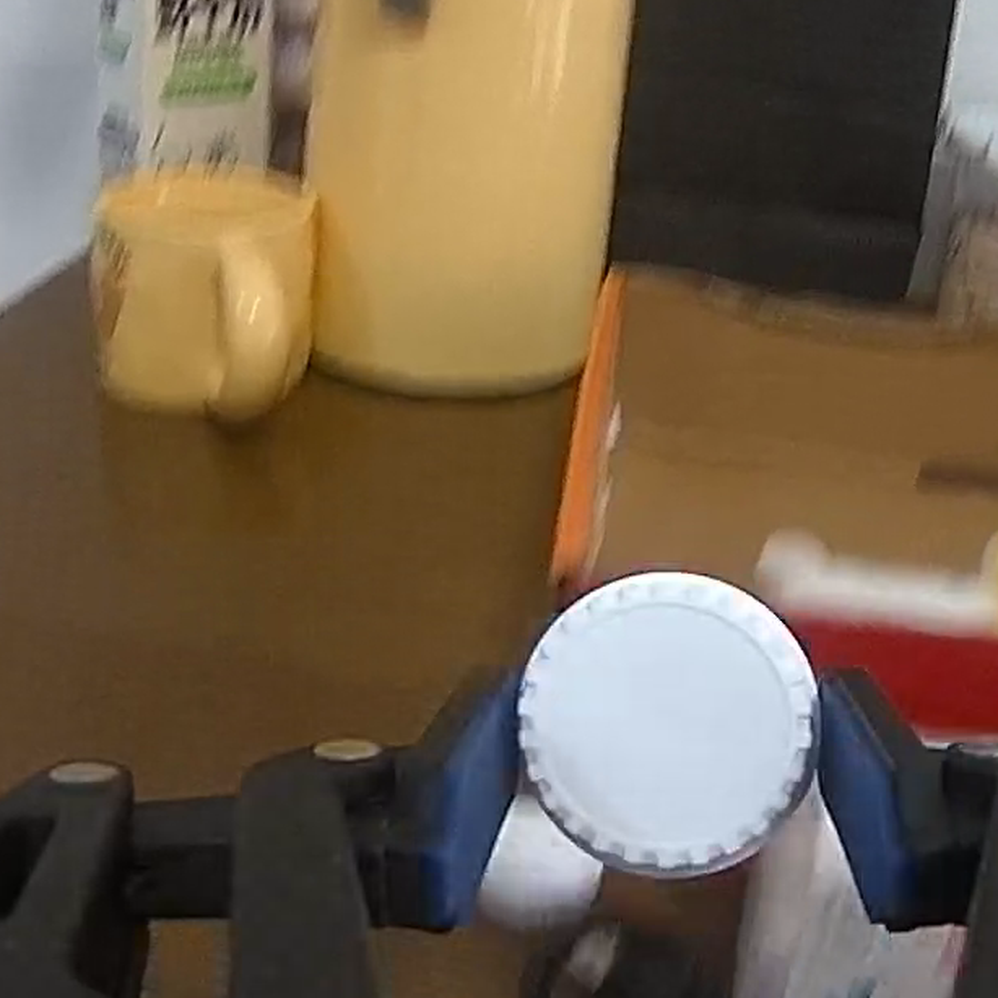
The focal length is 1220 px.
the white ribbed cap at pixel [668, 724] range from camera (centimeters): 13.1
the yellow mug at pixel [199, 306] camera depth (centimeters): 44.7
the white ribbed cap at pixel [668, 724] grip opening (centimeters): 3.3
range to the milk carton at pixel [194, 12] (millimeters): 538
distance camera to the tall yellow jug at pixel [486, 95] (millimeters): 479
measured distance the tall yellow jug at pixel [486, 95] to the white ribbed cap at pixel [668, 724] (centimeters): 39.0
